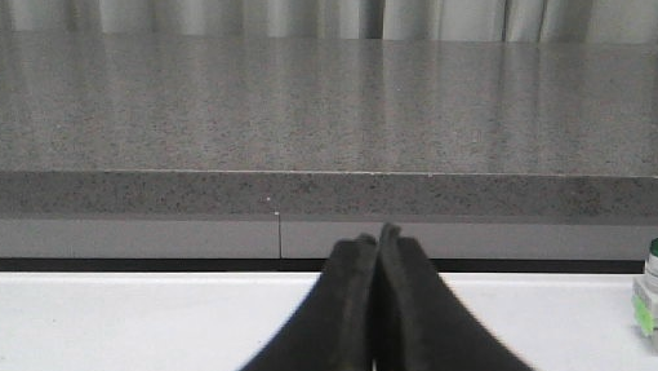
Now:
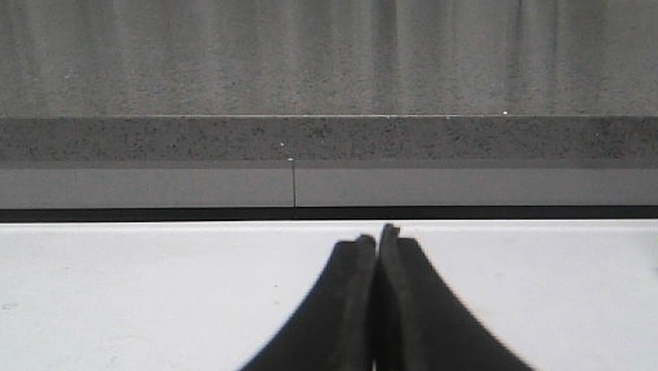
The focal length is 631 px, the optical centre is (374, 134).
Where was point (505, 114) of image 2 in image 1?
[484, 172]
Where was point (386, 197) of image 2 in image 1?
hidden
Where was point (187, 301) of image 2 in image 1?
[172, 358]
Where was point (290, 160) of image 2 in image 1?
[277, 214]
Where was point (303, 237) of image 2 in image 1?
[288, 288]
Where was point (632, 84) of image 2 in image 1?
[608, 142]
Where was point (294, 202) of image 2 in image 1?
[280, 254]
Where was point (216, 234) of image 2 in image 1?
[201, 287]
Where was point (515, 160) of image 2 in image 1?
[494, 217]
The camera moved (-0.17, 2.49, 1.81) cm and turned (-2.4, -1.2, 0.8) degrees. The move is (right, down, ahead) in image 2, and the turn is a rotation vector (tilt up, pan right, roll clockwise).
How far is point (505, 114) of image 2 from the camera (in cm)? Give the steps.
Match in image 1: (484, 172)
Lens distortion: small
With the camera's turn undone = (484, 172) rotated by (2.4, 1.2, -0.8) degrees = (498, 144)
Parallax in y = 144 - 114 = 30 px
Pixels from centre = 144 - 134 = 10 px
Depth = (focal length * move down - pixels from centre * move ahead) / parallax = (631 * 2.49 - 10 * 1.81) / 30 = (1571.19 - 18.1) / 30 = 1553.09 / 30 = 51.8 cm
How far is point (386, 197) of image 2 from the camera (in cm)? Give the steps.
Match in image 1: hidden, so can't triangulate
Estimated depth: about 55.3 cm
